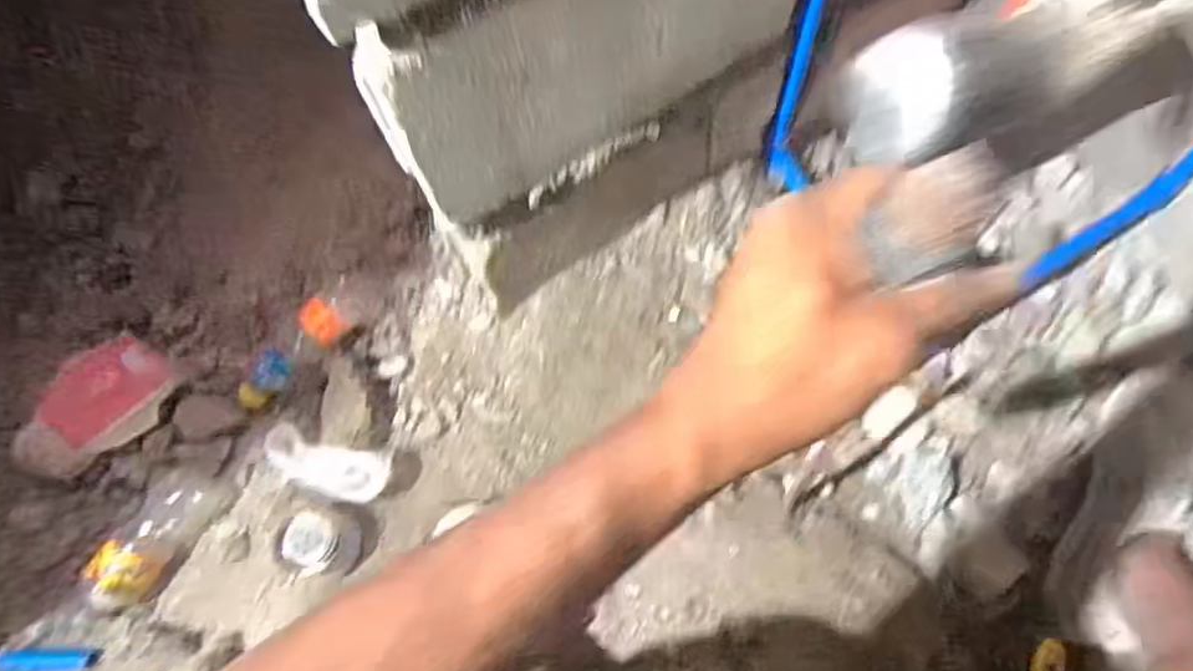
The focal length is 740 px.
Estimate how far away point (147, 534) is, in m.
0.741
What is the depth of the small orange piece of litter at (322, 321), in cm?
81.5
